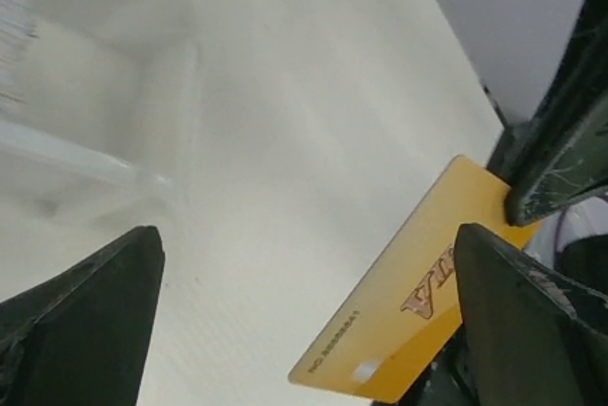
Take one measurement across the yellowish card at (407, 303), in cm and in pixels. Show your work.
True span ≈ 8.3 cm
Opposite edges: (340, 390), (503, 183)
Apparent span = √((503 - 340)² + (390 - 183)²) = 263 px
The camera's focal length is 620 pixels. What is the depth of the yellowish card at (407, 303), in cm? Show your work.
Depth = focal length · true span / apparent span = 620 · 8.3 / 263 = 19.6 cm
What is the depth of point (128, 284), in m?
0.118
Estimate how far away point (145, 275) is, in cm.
13.1
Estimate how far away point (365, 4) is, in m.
0.573
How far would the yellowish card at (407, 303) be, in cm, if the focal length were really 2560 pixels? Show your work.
Depth = focal length · true span / apparent span = 2560 · 8.3 / 263 = 80.8 cm
